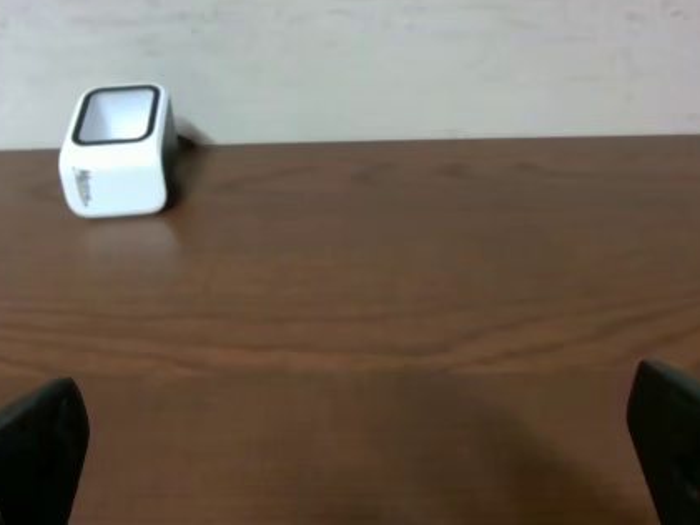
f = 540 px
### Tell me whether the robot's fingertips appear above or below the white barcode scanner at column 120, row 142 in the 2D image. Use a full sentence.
In the 2D image, the robot's fingertips are below the white barcode scanner at column 120, row 142.

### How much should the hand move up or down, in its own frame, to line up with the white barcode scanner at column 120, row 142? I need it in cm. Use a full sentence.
The up/down move of the end effector in its own frame that lines it up with the white barcode scanner at column 120, row 142 is 5.8 cm down.

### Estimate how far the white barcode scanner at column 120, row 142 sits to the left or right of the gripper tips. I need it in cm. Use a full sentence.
Measured sideways from the fingers, the position of the white barcode scanner at column 120, row 142 is 19.8 cm to the left.

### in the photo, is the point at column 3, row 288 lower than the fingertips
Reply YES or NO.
NO.

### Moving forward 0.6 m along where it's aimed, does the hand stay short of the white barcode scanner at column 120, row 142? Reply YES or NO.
NO

